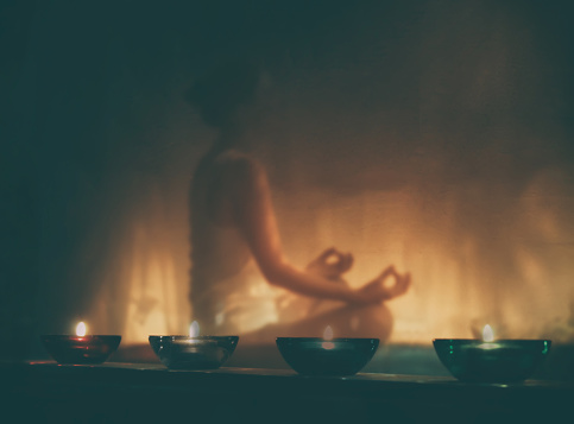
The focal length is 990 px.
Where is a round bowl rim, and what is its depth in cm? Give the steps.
Location: (493, 340)
Endpoints: (433, 340), (550, 341)
Size in pixels = √((550 - 433)² + (341 - 340)²) = 117 px
Physical size ≈ 11.0 cm
Distance = focal length × physical size / size in pixels = 990 × 11.0 / 117 = 93.1 cm
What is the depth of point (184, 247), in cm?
122.1
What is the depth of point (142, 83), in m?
1.289
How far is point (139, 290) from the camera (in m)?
1.252
